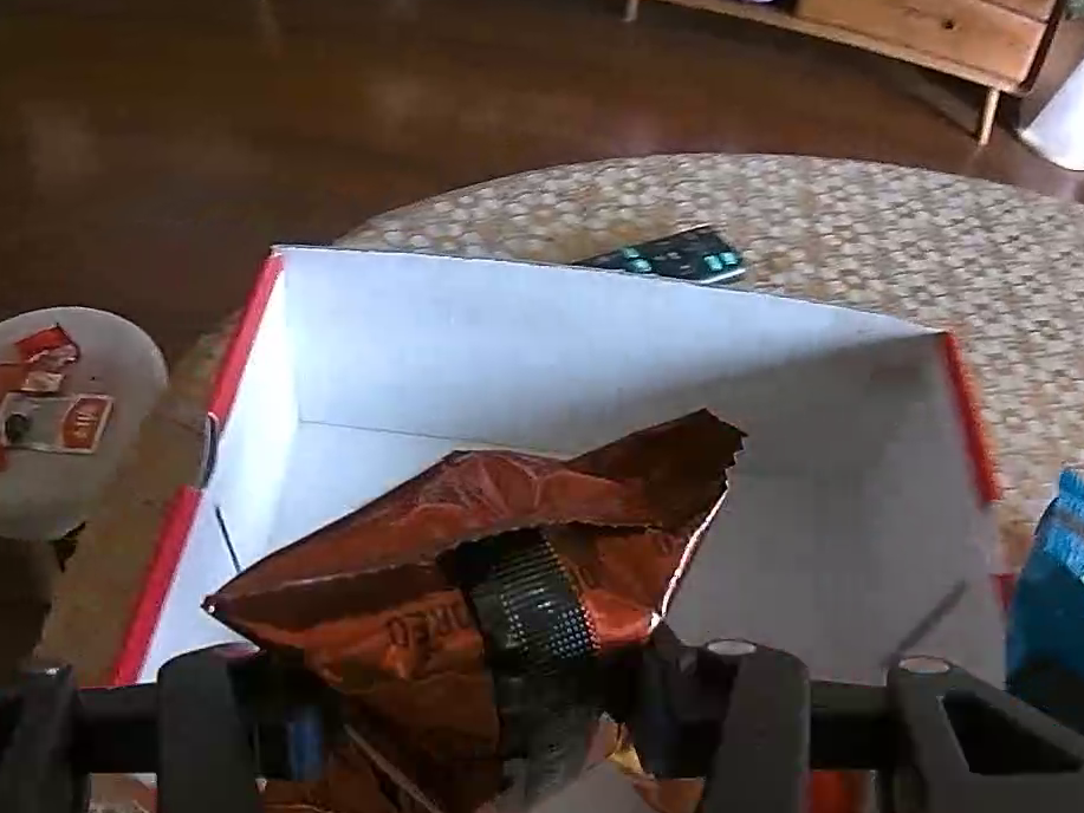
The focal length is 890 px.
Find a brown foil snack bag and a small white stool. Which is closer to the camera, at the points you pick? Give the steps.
Brown foil snack bag: pixel (462, 613), depth: about 10.8 cm
Small white stool: pixel (41, 496), depth: about 72.0 cm
Depths: 10.8 < 72.0
Closer: brown foil snack bag
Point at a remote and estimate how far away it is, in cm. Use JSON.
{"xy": [699, 257], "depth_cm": 48.2}
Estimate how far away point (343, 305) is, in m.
0.35
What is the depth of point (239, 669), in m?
0.10
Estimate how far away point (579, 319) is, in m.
0.34
